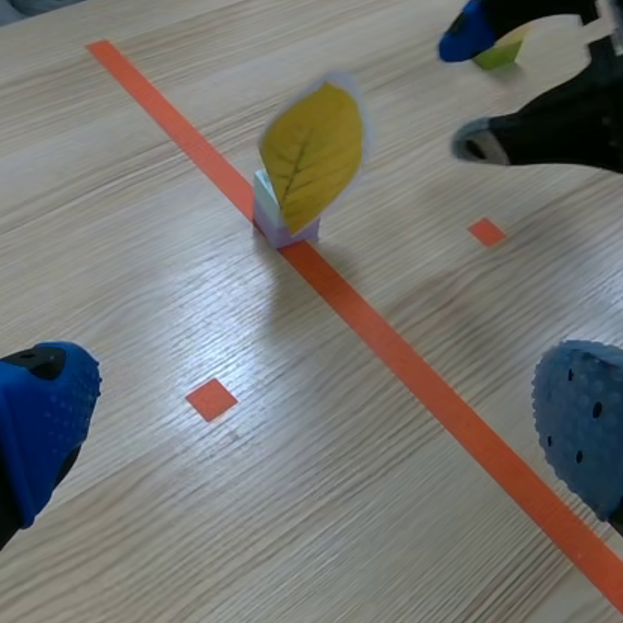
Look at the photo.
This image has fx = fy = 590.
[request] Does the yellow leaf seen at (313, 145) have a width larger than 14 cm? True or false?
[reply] false
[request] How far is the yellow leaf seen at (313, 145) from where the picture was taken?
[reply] 0.308 m
